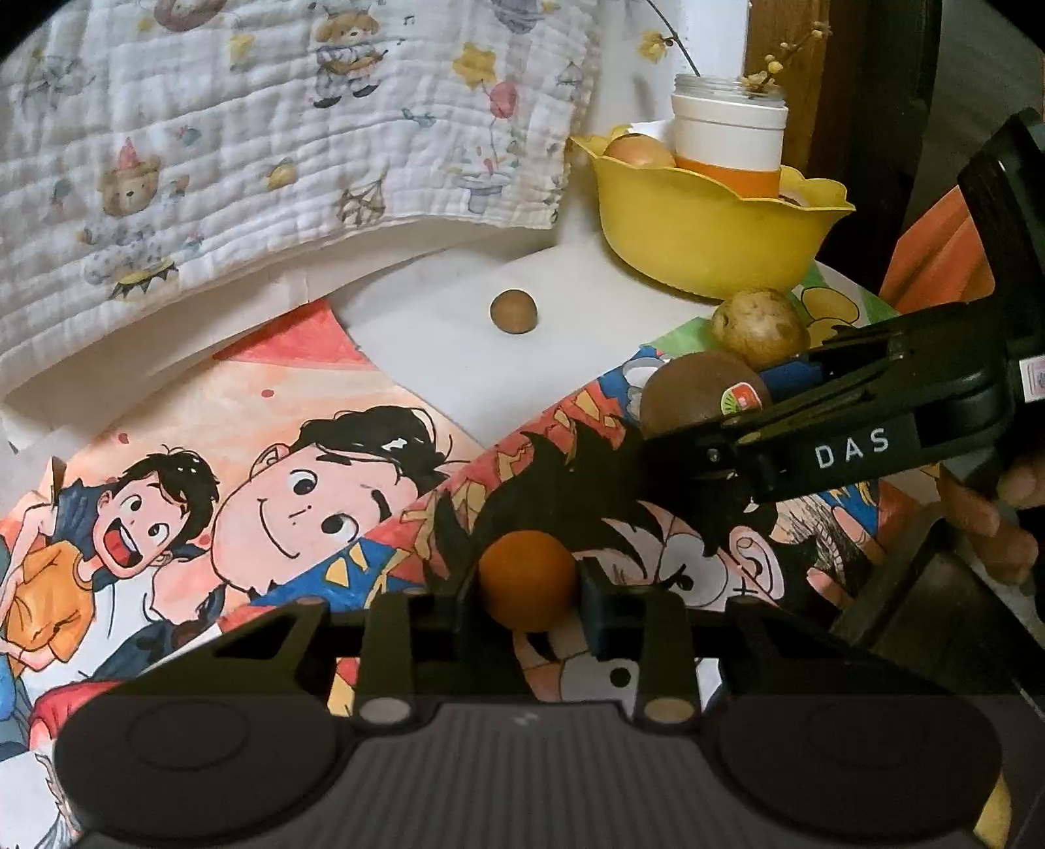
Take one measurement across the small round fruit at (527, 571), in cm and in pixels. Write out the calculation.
Physical size: about 3.3 cm
Edges: (523, 530), (533, 633)
Size in the image = sqrt((533 - 523)^2 + (633 - 530)^2) = 103 px
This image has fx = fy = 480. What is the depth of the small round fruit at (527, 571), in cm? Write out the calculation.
Depth = focal length * physical size / size in the image = 480 * 3.3 / 103 = 15.4 cm
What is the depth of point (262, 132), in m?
0.168
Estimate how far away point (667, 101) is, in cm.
37.2
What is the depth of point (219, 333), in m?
0.218
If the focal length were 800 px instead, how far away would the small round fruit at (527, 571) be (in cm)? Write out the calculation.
Depth = focal length * physical size / size in the image = 800 * 3.3 / 103 = 25.6 cm
